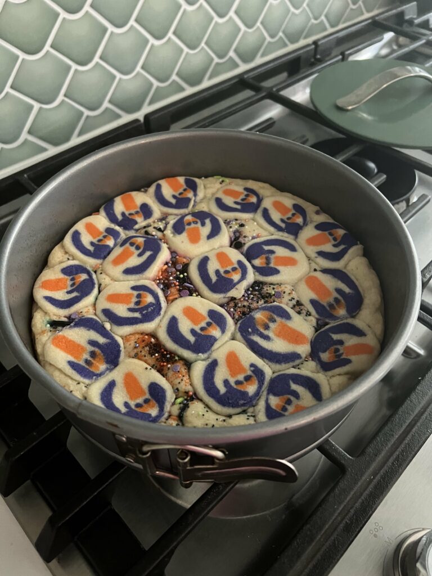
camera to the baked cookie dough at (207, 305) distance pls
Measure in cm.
51.1 centimeters
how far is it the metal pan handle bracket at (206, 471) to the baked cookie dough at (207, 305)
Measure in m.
0.152 meters
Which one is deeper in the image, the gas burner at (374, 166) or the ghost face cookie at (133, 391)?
The gas burner
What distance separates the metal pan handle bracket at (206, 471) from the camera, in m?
0.391 meters
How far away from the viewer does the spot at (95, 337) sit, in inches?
19.4 inches
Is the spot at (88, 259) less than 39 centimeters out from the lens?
No
